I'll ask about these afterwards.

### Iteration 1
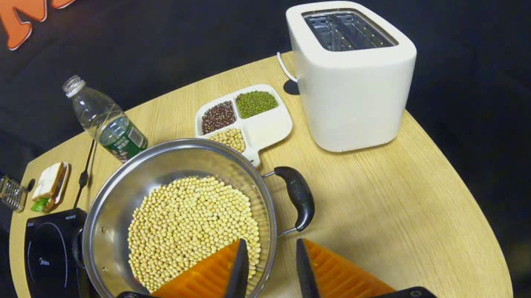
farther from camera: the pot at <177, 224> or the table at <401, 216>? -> The pot.

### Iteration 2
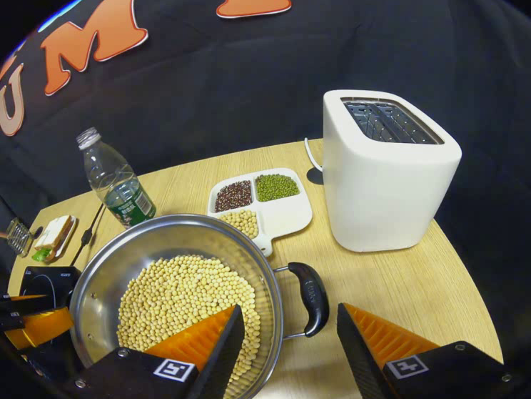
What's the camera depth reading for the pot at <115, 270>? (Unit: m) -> About 0.215 m.
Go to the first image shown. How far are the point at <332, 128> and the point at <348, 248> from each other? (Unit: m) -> About 0.136 m.
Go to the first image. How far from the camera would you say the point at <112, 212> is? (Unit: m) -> About 0.247 m.
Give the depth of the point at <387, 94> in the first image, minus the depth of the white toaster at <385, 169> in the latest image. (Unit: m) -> 0.045 m.
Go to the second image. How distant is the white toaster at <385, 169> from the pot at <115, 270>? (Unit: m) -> About 0.296 m.
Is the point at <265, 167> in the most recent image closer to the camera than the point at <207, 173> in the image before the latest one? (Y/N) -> N.
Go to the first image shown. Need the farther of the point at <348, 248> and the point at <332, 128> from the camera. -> The point at <332, 128>.
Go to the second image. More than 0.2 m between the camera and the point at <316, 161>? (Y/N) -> Y.
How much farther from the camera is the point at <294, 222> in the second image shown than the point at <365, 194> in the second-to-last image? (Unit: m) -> 0.039 m.
